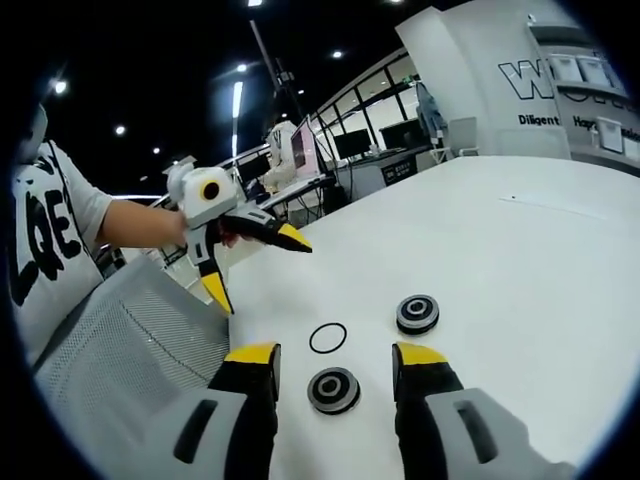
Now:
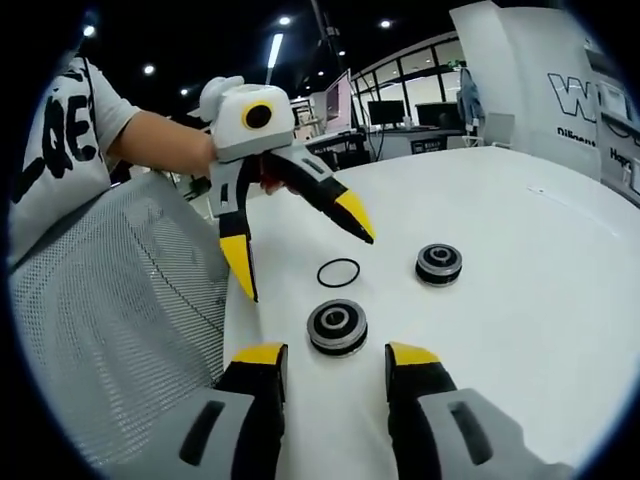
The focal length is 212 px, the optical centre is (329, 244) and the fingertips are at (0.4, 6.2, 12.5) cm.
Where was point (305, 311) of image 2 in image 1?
[304, 378]
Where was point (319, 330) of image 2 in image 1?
[318, 397]
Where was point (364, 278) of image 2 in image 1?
[351, 339]
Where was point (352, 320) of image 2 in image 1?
[344, 386]
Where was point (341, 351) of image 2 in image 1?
[339, 411]
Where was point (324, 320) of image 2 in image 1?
[321, 388]
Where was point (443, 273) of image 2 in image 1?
[422, 325]
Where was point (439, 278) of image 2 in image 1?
[419, 330]
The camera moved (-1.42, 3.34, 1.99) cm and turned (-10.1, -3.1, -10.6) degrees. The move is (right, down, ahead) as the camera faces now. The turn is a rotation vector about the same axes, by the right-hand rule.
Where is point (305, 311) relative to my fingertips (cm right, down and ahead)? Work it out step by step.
In image 1: (304, 378)
Lens distortion: too large to triangulate
Depth by eye ~ 17.5 cm
Right of the camera ~ -2.1 cm
Down from the camera ~ 5.7 cm
From the fingertips = (right, down, depth) - fingertips = (-2.1, 5.7, 17.5) - (0.4, 6.2, 12.5) = (-2.5, -0.5, 5.0) cm
Would closing now pinch that exact spot? no
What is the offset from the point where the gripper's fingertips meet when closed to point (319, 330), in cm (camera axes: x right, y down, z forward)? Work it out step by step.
In image 1: (318, 397)
Lens distortion: too large to triangulate
Depth by eye ~ 13.3 cm
Right of the camera ~ -0.7 cm
Down from the camera ~ 5.7 cm
From the fingertips = (right, down, depth) - fingertips = (-0.7, 5.7, 13.3) - (0.4, 6.2, 12.5) = (-1.1, -0.5, 0.8) cm
Would closing now pinch that exact spot? maybe
